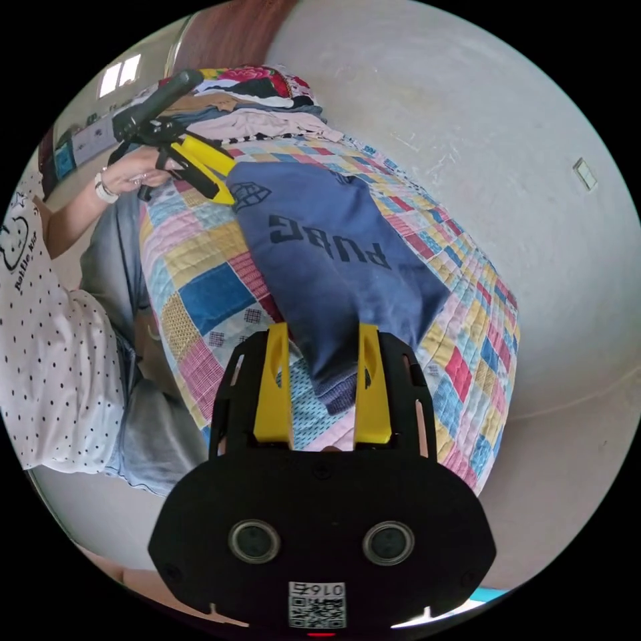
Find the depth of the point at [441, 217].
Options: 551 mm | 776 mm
551 mm
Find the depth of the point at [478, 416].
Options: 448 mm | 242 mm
242 mm
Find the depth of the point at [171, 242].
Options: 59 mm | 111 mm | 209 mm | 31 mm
209 mm
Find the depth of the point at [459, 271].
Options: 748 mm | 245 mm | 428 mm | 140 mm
428 mm
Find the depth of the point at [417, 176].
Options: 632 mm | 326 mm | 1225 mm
632 mm
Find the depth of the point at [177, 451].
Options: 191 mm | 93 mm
191 mm
